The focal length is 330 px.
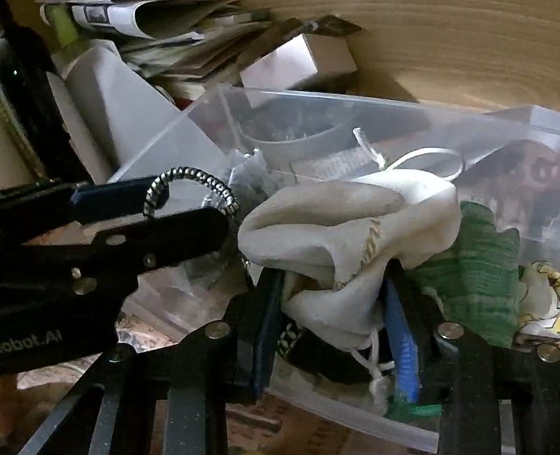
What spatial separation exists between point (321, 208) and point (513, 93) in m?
0.215

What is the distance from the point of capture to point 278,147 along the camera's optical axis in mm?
250

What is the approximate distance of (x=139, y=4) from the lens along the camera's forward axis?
0.649 ft

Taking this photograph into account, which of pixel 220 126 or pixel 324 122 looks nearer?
pixel 324 122

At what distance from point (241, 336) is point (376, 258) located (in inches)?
1.81

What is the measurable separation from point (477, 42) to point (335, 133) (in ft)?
0.443

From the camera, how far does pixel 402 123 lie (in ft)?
0.577

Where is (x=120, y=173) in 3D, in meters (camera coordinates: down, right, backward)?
(-0.029, -0.095, -0.180)

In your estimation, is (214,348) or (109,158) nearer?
(214,348)

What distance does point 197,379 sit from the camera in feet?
0.222

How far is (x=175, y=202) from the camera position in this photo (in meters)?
0.213

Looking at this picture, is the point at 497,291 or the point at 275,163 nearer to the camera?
the point at 497,291

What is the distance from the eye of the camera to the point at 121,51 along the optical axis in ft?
0.781

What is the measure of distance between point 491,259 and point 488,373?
76 mm

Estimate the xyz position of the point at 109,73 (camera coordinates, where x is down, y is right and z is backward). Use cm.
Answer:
(-12.7, -15.6, -24.3)

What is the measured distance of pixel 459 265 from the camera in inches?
4.77

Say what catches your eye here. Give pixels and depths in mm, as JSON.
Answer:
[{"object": "soft white pouch", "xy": [338, 239], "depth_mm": 95}]

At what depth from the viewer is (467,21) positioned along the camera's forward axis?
0.600 feet
